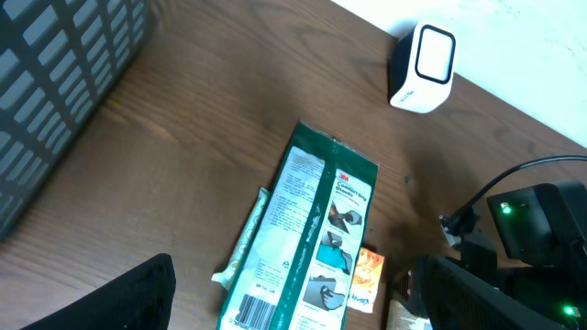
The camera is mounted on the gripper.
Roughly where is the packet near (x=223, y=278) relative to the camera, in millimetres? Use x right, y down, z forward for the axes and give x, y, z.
-83, 130, 343
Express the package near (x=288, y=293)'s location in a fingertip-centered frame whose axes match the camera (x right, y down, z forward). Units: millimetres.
-7, 107, 230
